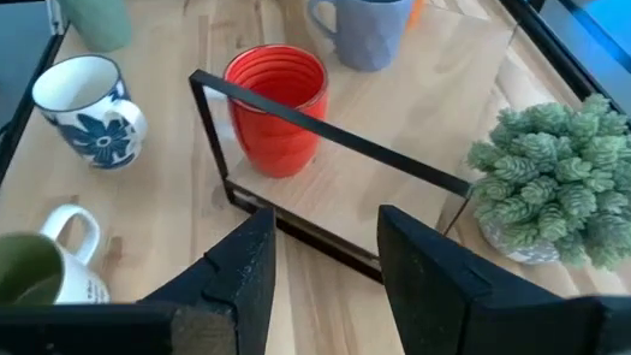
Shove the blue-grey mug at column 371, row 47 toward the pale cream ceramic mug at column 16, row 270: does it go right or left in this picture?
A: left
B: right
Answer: A
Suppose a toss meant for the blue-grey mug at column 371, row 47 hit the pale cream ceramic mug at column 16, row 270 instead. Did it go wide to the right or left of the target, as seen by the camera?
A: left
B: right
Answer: A
